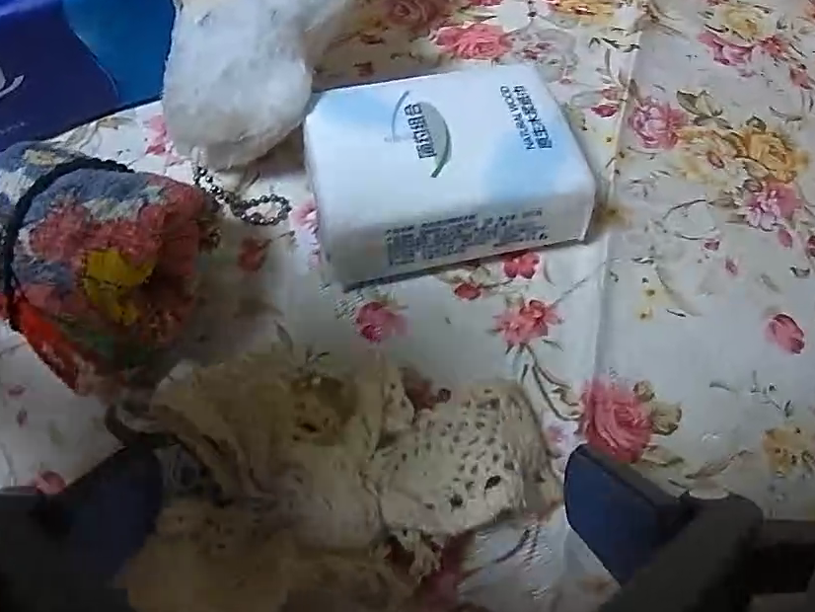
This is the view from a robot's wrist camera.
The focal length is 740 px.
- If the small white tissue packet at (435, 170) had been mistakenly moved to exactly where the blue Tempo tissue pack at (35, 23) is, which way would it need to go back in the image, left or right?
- right
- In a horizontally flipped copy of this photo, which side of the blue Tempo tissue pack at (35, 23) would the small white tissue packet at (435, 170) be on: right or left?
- left
